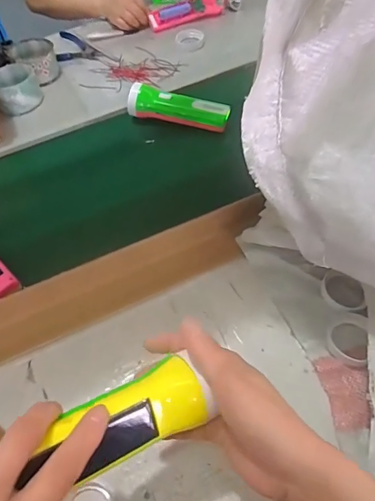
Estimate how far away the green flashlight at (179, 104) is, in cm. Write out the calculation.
Edge pixels: (128, 97), (227, 122)
Actual size ≈ 16.4 cm
Size in the image = √((227 − 128)² + (122 − 97)²) = 102 px
Focal length ≈ 400 px
Depth = focal length × actual size / size in the image = 400 × 16.4 / 102 = 64.3 cm
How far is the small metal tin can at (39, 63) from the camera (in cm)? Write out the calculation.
Edge pixels: (13, 43), (55, 80)
Actual size ≈ 10.6 cm
Size in the image = √((55 − 13)² + (80 − 43)²) = 56 px
Depth = focal length × actual size / size in the image = 400 × 10.6 / 56 = 75.7 cm
